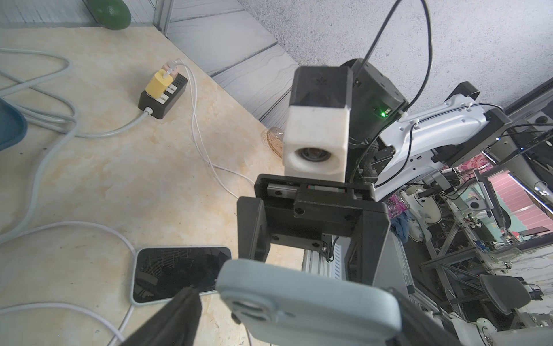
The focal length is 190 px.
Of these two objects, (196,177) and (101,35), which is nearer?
(196,177)

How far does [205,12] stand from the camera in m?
0.598

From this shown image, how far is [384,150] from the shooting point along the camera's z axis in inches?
10.68

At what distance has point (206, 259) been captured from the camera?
333 millimetres

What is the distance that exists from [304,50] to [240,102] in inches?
10.73

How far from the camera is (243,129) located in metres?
0.603

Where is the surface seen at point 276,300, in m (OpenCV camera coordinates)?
(-0.002, 0.043, 0.074)

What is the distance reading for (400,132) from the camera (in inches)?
11.20

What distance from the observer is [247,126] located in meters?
0.625

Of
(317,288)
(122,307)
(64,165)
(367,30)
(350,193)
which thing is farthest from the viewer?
(367,30)

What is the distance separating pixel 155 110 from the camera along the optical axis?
0.408 metres

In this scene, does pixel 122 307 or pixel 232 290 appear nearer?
pixel 232 290

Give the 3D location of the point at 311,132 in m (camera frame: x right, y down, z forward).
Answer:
(0.013, -0.021, 0.089)

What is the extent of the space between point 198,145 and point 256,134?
0.713ft

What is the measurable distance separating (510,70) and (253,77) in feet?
2.612

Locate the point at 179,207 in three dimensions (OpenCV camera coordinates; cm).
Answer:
(-18.7, 4.5, 35.1)

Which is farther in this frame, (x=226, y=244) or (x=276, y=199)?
(x=226, y=244)

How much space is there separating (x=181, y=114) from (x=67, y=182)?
25.6 centimetres

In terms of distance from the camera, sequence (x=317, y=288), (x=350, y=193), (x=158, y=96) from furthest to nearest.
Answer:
1. (x=158, y=96)
2. (x=350, y=193)
3. (x=317, y=288)

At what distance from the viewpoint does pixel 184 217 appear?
1.144 ft

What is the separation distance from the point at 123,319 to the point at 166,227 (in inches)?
4.74

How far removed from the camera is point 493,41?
547 mm

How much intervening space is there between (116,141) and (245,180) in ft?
0.848
